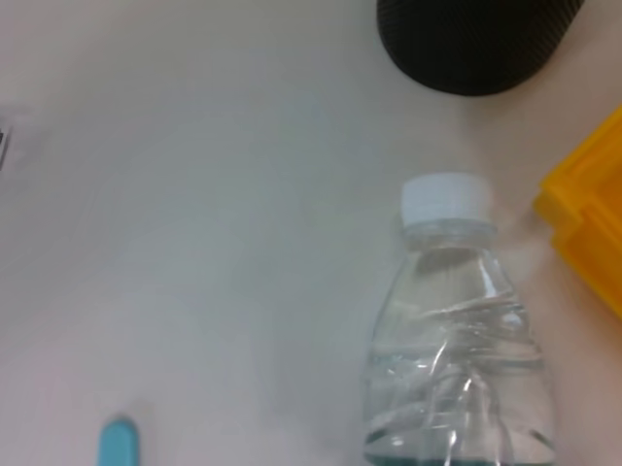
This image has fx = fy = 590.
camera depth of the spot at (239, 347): 0.234m.
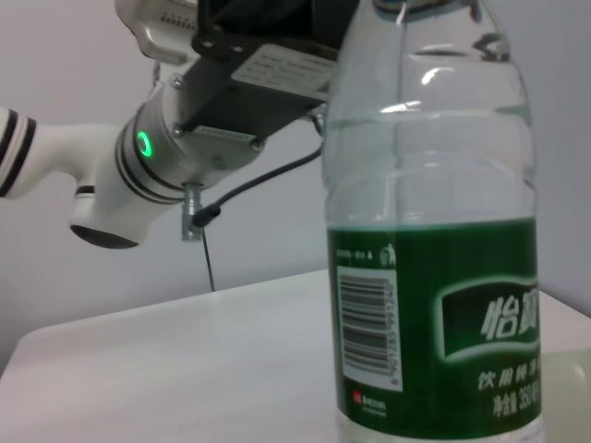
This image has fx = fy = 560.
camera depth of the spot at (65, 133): 0.357m.
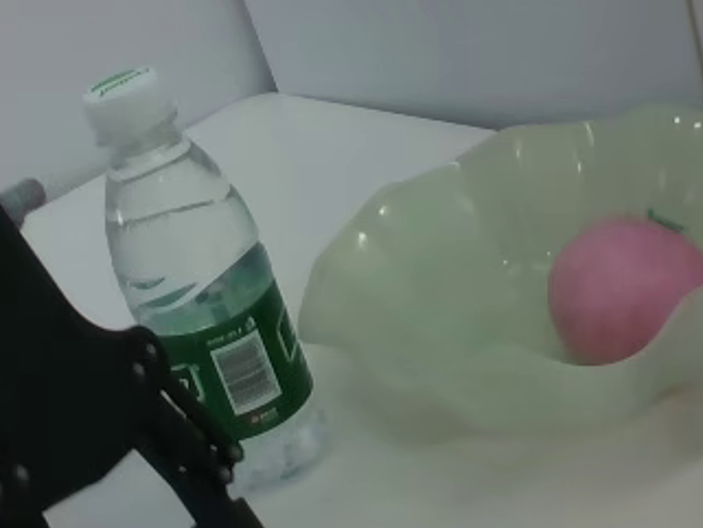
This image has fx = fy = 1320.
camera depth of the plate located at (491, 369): 0.480m.
